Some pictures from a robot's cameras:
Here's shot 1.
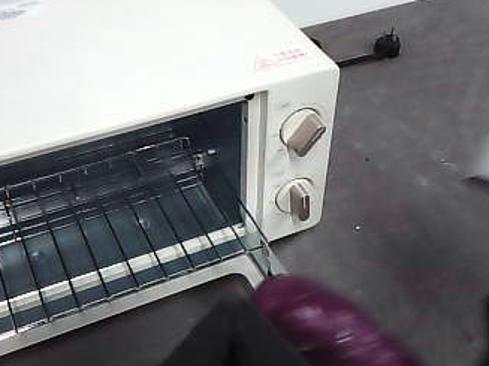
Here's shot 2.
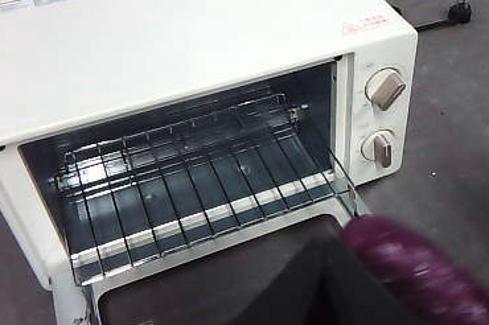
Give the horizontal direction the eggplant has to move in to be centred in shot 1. left
